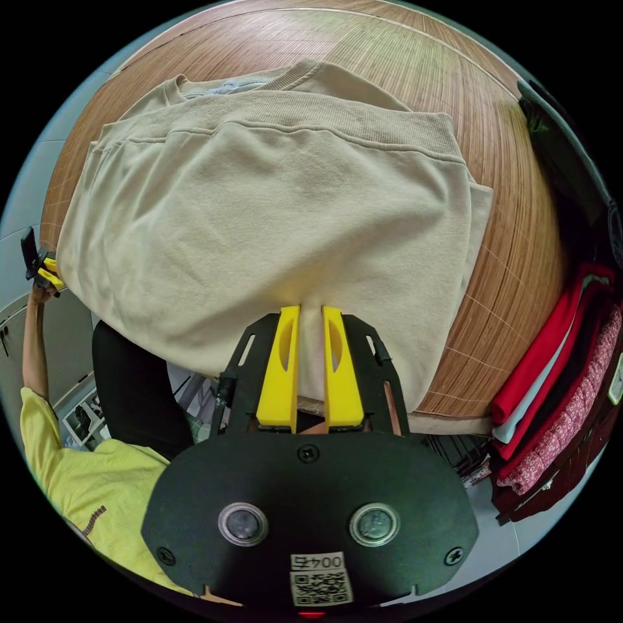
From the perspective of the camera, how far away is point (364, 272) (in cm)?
15.2

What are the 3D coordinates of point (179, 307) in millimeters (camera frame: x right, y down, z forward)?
(-133, -8, 150)

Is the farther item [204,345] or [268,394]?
[204,345]

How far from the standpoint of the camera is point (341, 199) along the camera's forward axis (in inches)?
5.12

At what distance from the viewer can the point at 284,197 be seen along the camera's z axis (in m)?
0.13

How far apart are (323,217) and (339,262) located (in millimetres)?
40

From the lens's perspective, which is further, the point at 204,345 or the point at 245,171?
the point at 204,345

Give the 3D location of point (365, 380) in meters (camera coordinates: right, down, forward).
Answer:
(0.023, 0.028, 0.073)

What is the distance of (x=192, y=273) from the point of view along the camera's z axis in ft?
0.47

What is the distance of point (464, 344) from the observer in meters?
0.20

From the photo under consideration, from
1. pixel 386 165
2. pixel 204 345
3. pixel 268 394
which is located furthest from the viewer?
pixel 204 345

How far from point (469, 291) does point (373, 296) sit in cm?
15.5

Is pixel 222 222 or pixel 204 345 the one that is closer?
pixel 222 222

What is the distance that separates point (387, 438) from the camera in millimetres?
47

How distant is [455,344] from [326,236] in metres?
0.23

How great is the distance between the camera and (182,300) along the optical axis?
149 mm

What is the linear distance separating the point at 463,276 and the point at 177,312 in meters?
0.31

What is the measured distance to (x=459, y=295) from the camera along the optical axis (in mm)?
168

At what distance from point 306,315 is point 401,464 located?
133 mm

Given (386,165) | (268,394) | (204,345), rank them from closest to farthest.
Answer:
(268,394)
(386,165)
(204,345)

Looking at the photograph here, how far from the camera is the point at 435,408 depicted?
237mm

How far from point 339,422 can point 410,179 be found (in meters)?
0.19

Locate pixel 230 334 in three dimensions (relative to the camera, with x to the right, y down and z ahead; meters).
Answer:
(-0.082, 0.018, 0.166)
